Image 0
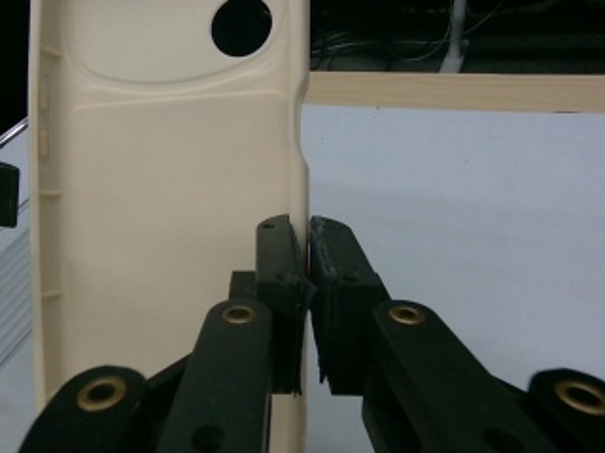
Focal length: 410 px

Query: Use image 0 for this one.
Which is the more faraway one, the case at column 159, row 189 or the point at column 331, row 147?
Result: the point at column 331, row 147
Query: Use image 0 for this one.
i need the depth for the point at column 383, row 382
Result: around 6.7 centimeters
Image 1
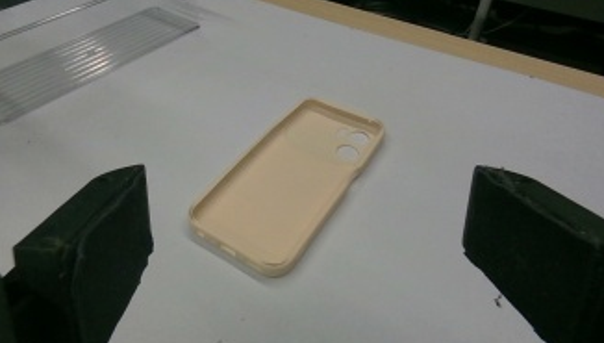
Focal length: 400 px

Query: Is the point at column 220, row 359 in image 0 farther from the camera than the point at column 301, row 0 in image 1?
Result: no
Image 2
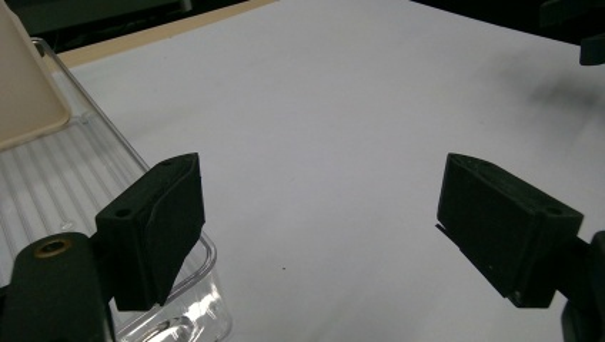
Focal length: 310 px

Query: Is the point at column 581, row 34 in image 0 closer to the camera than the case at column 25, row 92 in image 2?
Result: no
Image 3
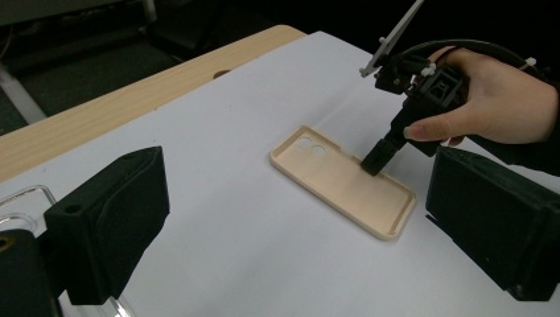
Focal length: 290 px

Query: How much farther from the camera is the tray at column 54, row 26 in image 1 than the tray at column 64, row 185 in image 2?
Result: 11.2 centimeters
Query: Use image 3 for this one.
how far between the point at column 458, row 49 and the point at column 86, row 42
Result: around 192.0 centimeters
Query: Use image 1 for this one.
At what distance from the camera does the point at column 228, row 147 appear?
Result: around 32.8 centimeters
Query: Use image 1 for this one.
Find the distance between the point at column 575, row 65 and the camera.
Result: around 169.2 centimeters
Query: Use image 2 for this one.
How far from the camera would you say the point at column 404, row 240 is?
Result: around 20.9 centimeters
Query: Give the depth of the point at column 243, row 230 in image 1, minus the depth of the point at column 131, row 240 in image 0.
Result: 17.0 centimeters
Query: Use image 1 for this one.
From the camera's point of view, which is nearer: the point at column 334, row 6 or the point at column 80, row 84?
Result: the point at column 80, row 84
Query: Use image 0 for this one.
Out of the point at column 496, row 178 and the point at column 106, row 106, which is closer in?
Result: the point at column 106, row 106
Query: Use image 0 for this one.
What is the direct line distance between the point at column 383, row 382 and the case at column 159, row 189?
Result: around 6.7 centimeters
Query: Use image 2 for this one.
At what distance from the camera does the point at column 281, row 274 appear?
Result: around 18.8 centimeters
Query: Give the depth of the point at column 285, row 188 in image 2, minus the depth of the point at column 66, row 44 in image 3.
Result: -134.0 centimeters
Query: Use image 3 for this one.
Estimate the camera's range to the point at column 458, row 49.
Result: around 26.8 centimeters
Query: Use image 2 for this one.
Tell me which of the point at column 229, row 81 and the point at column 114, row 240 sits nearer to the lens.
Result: the point at column 114, row 240
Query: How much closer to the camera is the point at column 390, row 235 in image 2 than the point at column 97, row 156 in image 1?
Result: 10.2 centimeters
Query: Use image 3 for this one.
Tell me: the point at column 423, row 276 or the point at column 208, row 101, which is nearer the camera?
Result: the point at column 423, row 276
